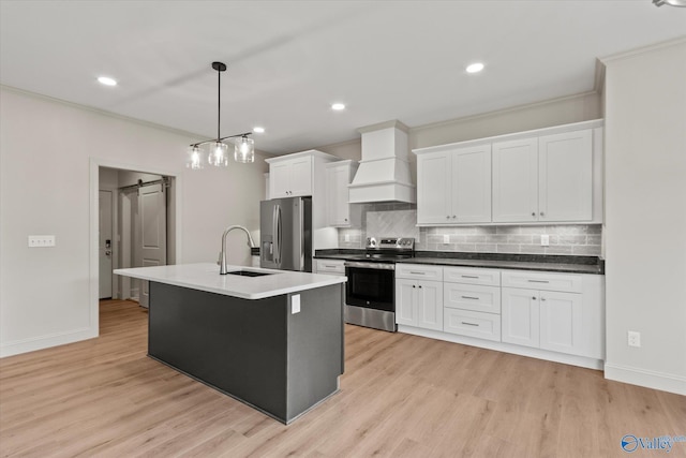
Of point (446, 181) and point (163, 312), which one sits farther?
point (446, 181)

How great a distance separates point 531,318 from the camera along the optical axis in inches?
128

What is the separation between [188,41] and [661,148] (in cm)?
369

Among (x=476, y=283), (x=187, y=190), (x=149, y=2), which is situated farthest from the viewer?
(x=187, y=190)

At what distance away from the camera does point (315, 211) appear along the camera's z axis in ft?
16.4

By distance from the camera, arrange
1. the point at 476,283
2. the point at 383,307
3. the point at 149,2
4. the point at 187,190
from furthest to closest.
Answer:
the point at 187,190 > the point at 383,307 > the point at 476,283 > the point at 149,2

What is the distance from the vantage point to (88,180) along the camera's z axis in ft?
13.1

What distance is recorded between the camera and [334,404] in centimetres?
242

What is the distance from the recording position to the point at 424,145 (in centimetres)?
468

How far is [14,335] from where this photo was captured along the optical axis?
3.44 m

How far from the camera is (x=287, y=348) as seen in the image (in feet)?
7.16

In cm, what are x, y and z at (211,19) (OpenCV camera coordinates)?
(-89, -142, 235)

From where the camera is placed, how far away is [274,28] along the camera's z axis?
2463 mm

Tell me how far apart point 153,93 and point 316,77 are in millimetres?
1752

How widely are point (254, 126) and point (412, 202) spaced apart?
2.37m

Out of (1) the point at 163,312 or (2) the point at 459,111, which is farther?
(2) the point at 459,111

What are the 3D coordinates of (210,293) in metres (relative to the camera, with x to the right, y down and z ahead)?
(-1.06, 0.51, 2.76)

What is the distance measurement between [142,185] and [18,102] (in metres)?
2.35

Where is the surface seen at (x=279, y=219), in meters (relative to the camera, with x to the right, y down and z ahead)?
(-0.94, -0.14, 5.11)

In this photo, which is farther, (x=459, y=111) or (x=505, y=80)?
(x=459, y=111)

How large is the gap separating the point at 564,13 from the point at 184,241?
4.87 m

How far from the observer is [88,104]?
389 centimetres

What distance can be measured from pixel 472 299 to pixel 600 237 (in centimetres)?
142
